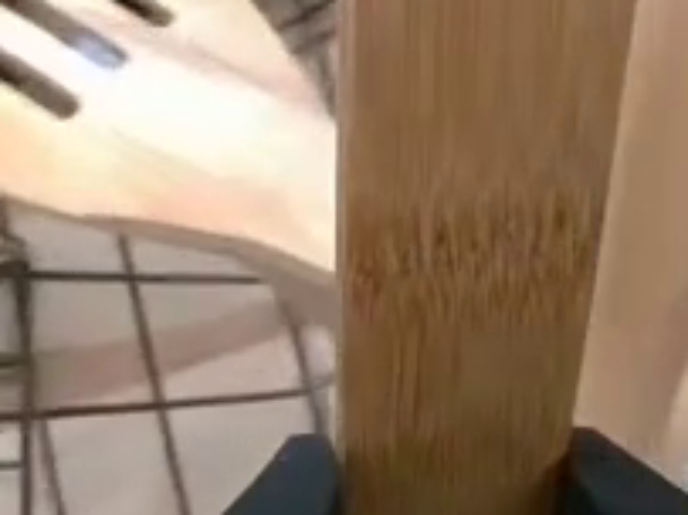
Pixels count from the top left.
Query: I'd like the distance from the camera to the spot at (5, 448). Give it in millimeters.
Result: Maybe 296 millimeters.
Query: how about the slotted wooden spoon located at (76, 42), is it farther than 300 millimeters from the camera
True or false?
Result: false
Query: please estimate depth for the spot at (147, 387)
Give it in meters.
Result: Looks like 0.273 meters.
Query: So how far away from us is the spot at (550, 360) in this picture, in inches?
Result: About 3.5 inches from the camera.
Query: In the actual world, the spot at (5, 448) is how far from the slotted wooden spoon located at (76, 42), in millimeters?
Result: 150 millimeters
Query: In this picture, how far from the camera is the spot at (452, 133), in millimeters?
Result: Its depth is about 83 millimeters.
